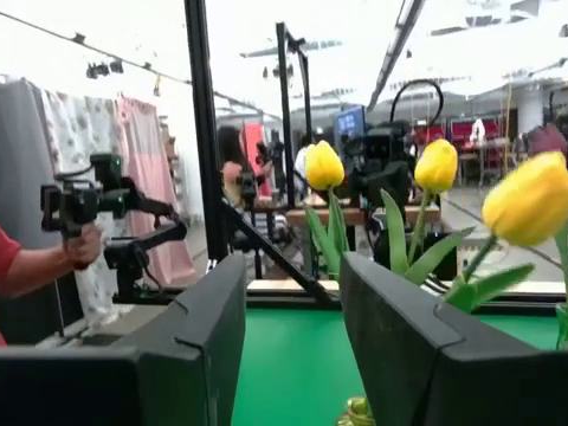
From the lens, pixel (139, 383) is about 0.033 m away.
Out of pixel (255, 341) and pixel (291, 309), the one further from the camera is pixel (291, 309).
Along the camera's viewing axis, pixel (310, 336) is 0.671 m out.
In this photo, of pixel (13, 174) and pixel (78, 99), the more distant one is pixel (78, 99).
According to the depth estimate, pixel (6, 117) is 2.089 m from the camera.
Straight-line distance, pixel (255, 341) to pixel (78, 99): 2.749 m.
